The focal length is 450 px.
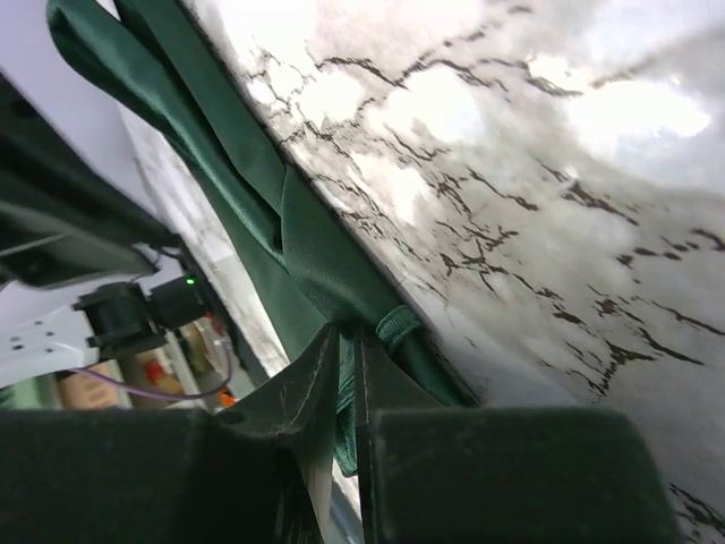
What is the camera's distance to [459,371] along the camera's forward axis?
0.399ft

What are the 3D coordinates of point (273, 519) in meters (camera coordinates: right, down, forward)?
(-0.014, 0.036, 0.065)

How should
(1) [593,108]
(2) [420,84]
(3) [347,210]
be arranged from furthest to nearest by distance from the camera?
(3) [347,210] > (2) [420,84] > (1) [593,108]

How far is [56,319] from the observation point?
485mm

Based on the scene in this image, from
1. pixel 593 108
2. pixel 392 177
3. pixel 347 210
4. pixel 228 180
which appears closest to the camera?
pixel 593 108

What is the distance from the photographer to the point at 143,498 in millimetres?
32

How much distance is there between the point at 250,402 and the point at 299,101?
9.3 centimetres

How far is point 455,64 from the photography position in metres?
0.078

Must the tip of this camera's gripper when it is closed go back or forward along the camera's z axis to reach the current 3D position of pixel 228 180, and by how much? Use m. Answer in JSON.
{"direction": "forward", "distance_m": 0.021}

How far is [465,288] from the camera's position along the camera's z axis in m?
0.103

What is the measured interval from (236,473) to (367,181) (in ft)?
0.287

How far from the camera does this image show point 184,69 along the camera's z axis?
17.4 cm

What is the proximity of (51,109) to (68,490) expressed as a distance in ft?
2.499

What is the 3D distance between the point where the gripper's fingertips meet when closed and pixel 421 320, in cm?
3.2

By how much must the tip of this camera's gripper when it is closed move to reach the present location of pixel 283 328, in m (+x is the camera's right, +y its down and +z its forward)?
(-0.032, 0.005, 0.058)

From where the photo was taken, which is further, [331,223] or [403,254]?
[331,223]

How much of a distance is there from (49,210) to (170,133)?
0.059 meters

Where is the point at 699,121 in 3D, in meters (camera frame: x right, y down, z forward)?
(0.039, -0.018, 0.051)

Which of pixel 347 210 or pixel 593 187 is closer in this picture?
pixel 593 187

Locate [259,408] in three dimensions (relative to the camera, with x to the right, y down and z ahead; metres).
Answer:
(-0.019, 0.024, 0.079)

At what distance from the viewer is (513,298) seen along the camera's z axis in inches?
3.56

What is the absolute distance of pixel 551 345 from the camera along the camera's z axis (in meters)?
0.087

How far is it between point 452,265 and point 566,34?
0.178 ft

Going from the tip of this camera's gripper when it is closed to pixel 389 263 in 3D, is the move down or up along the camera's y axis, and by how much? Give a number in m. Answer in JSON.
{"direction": "up", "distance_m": 0.023}

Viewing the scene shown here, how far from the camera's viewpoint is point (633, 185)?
0.060 m

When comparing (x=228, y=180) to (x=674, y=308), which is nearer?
(x=674, y=308)

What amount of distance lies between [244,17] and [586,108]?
0.123 metres
